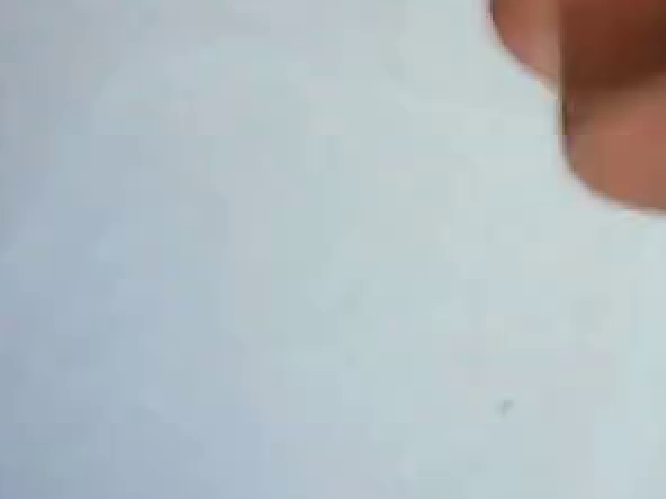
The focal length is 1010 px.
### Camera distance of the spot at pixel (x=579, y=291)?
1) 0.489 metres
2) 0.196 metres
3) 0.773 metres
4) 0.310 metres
2) 0.196 metres

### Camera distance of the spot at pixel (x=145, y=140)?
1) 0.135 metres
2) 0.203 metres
2) 0.203 metres

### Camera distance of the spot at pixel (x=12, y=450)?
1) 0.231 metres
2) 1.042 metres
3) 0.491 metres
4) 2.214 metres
1) 0.231 metres

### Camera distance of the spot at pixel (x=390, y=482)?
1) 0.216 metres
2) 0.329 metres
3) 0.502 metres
1) 0.216 metres

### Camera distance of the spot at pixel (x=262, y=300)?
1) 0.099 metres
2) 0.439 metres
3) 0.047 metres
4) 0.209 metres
4) 0.209 metres

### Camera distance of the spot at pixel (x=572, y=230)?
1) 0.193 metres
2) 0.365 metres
1) 0.193 metres

